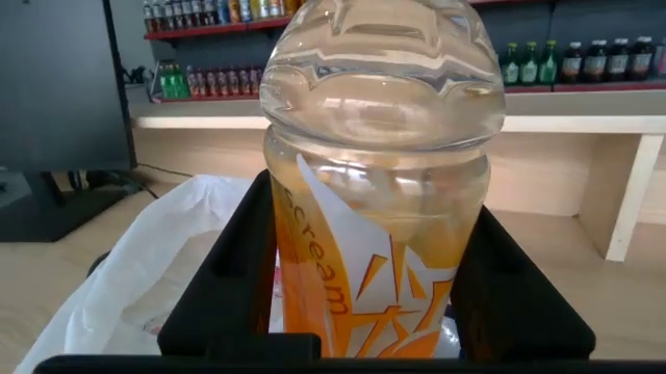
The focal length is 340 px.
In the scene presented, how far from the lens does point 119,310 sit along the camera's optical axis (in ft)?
1.207

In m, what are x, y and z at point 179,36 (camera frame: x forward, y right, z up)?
(2.036, -0.899, 0.905)

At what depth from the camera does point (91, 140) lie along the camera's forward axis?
1.865ft

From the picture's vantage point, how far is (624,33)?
1.467 metres

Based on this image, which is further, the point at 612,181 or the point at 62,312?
the point at 612,181

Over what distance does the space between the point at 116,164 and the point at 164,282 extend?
0.847 feet

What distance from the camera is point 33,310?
0.432 metres

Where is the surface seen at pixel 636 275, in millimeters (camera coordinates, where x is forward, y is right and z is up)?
(383, 345, -99)

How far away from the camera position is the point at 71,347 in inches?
11.88

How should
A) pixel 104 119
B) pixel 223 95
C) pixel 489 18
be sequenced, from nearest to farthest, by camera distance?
pixel 104 119 → pixel 489 18 → pixel 223 95

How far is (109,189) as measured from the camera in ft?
2.420

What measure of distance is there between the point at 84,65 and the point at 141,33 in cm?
190.4

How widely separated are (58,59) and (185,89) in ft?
4.926

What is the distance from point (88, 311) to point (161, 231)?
0.117 metres

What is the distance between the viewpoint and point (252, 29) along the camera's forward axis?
6.340 feet

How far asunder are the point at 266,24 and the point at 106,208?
1.433 meters

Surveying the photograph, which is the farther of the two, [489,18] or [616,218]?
[489,18]

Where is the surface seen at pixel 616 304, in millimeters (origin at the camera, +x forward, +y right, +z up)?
(351, 296, -121)

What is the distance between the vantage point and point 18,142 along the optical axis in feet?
1.988

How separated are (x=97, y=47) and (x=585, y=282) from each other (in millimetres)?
743

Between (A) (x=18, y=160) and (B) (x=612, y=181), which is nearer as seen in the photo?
(B) (x=612, y=181)

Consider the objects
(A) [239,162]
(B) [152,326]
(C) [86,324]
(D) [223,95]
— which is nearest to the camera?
(C) [86,324]

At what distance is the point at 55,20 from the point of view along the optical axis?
1.762ft
